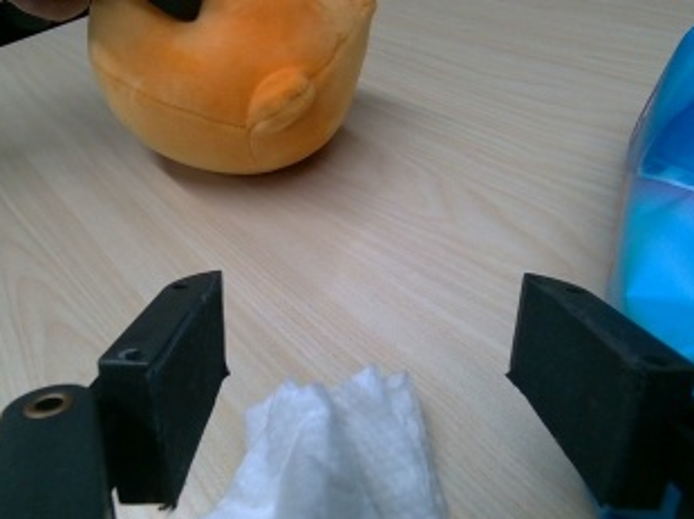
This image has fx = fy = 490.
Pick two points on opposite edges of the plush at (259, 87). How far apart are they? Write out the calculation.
True size ≈ 12.7 cm
Opposite edges: (99, 87), (354, 87)
Apparent size = 354 - 99 = 255 px
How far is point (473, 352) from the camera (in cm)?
17.3
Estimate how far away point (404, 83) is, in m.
0.33
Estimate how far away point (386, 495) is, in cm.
13.5
